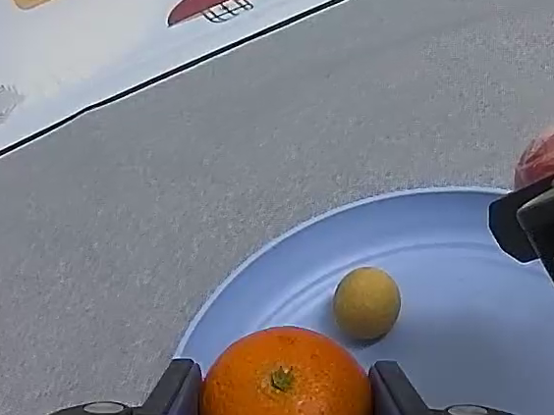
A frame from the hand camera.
If a grayscale depth render shows close things white and distant things black, which would be blacker, the yellow-green fruit at (367, 300) or the small orange at (286, 402)?
Answer:
the yellow-green fruit
To push the yellow-green fruit at (367, 300) off the nearer of the photo's left and right edges, which side of it do I poke, left or right?
Answer:
left
